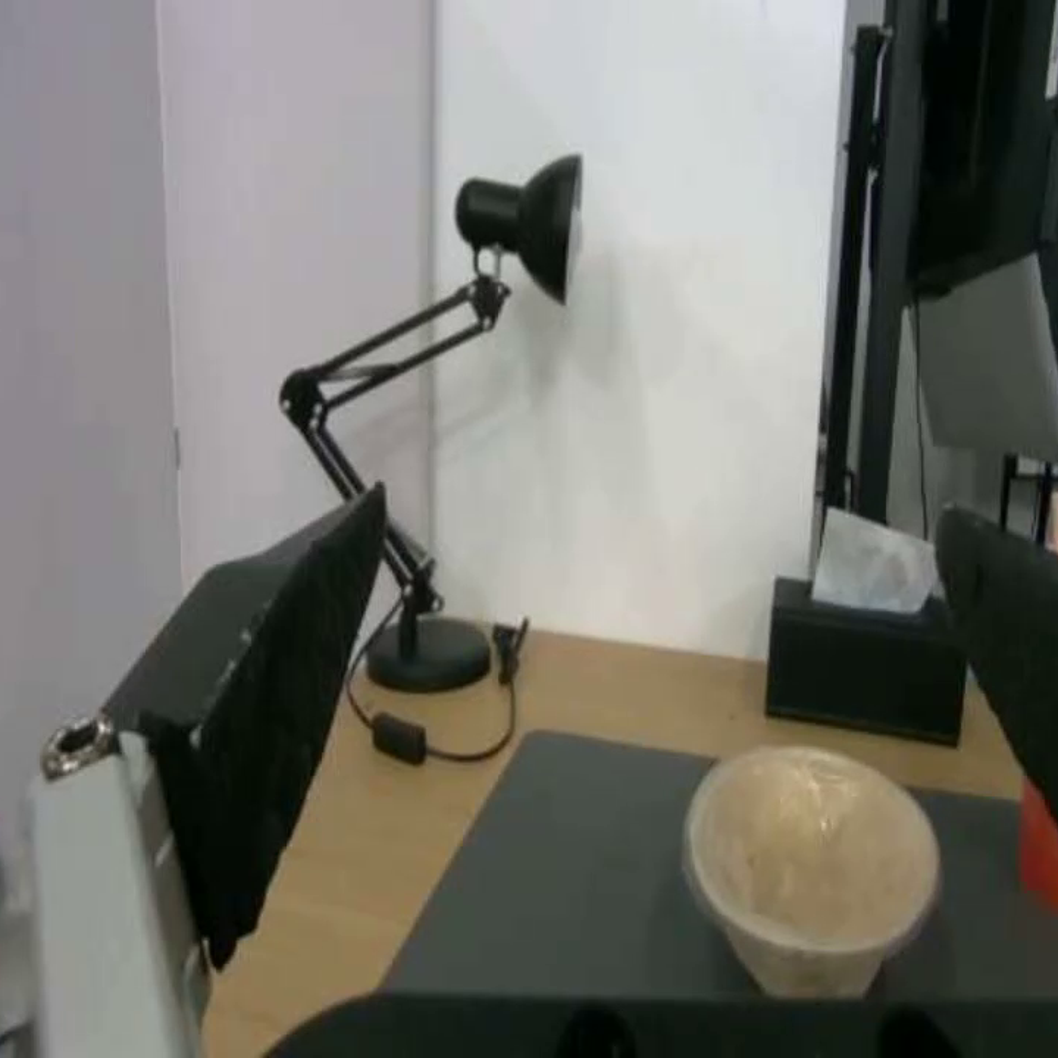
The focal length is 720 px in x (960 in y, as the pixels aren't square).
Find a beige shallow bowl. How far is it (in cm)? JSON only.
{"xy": [811, 858], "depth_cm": 50.4}
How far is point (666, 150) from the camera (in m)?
0.907
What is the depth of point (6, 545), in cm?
81.6
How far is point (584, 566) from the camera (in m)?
0.986
